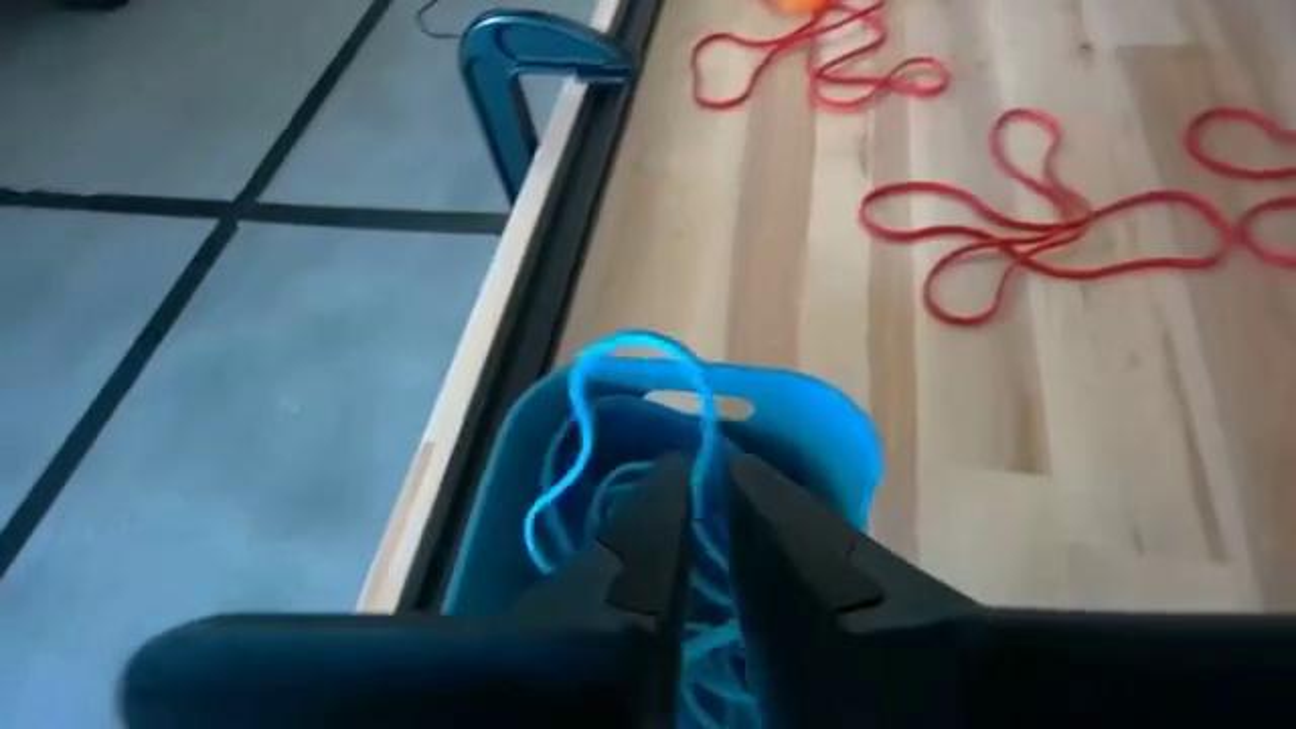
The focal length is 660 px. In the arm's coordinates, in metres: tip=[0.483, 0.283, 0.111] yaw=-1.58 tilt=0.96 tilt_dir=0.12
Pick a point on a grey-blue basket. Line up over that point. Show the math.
Grey-blue basket: at (811, 436)
Where the gripper would land: (751, 639)
Gap right in the picture ≈ 0.024 m
Gap up in the picture ≈ 0.045 m
Picture right, in the arm's axes = (cos(yaw), sin(yaw)) = (cos(-1.58), sin(-1.58)) = (-0.009, -1.000)
Picture up, in the arm's axes = (-sin(yaw), cos(yaw)) = (1.000, -0.009)
Move = gap right · picture right + gap up · picture up = 0.024 · (-0.009, -1.000) + 0.045 · (1.000, -0.009) = (0.045, -0.024) m
New position = tip + move = (0.483, 0.283) + (0.045, -0.024) = (0.528, 0.259) m
Length of the move = √(0.045² + (-0.024)²) = 0.051 m
Lined up to begin with (within 0.02 m)? 0.051 ≥ 0.02, so no
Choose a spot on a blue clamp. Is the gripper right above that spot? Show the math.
Blue clamp: at (537, 51)
Where the gripper would land: (751, 639)
Gap right in the picture ≈ -0.084 m
Gap up in the picture ≈ 0.276 m
Picture right, in the arm's axes = (cos(yaw), sin(yaw)) = (cos(-1.58), sin(-1.58)) = (-0.009, -1.000)
Picture up, in the arm's axes = (-sin(yaw), cos(yaw)) = (1.000, -0.009)
Move = gap right · picture right + gap up · picture up = -0.084 · (-0.009, -1.000) + 0.276 · (1.000, -0.009) = (0.277, 0.082) m
New position = tip + move = (0.483, 0.283) + (0.277, 0.082) = (0.760, 0.365) m
Length of the move = √(0.277² + 0.082²) = 0.289 m
Lined up (within 0.02 m)? 0.289 ≥ 0.02, so no
